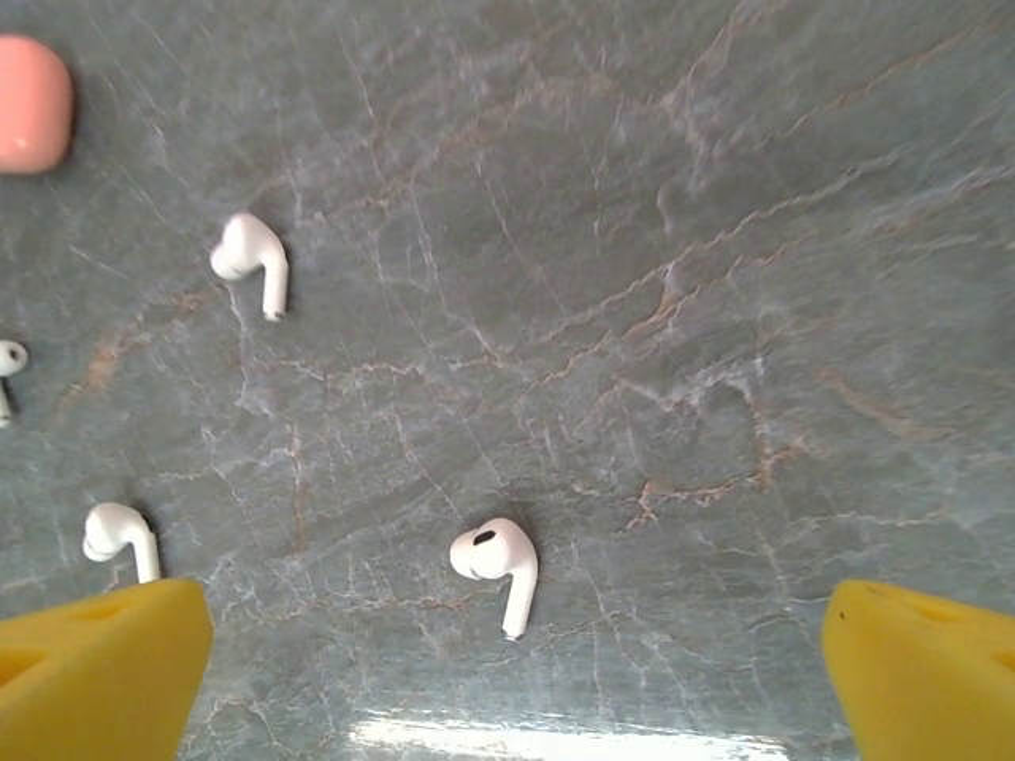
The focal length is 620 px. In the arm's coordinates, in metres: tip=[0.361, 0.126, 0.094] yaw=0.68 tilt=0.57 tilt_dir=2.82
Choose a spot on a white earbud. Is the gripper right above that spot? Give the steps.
White earbud: pixel (495, 550)
Where the gripper would land: (608, 512)
Offset right in the image ~ -0.026 m
Offset up in the image ~ -0.008 m
Image right, in the arm's axes = (cos(yaw), sin(yaw)) = (cos(0.68), sin(0.68)) = (0.778, 0.629)
Image up, in the arm's axes = (-sin(yaw), cos(yaw)) = (-0.629, 0.778)
Move = offset right * image right + offset up * image up = -0.026 * (0.778, 0.629) + (-0.008) * (-0.629, 0.778) = (-0.015, -0.023) m
New position = tip + move = (0.361, 0.126) + (-0.015, -0.023) = (0.346, 0.103) m
Length of the move = sqrt((-0.015)**2 + (-0.023)**2) = 0.027 m
Lined up (within 0.02 m)? 0.027 >= 0.02, so no
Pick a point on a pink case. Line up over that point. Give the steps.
Pink case: pixel (37, 95)
Where the gripper would land: (608, 512)
Offset right in the image ~ -0.186 m
Offset up in the image ~ 0.131 m
Image right, in the arm's axes = (cos(yaw), sin(yaw)) = (cos(0.68), sin(0.68)) = (0.778, 0.629)
Image up, in the arm's axes = (-sin(yaw), cos(yaw)) = (-0.629, 0.778)
Move = offset right * image right + offset up * image up = -0.186 * (0.778, 0.629) + 0.131 * (-0.629, 0.778) = (-0.227, -0.015) m
New position = tip + move = (0.361, 0.126) + (-0.227, -0.015) = (0.134, 0.111) m
Length of the move = sqrt((-0.227)**2 + (-0.015)**2) = 0.227 m
Lined up already (within 0.02 m)? 0.227 >= 0.02, so no
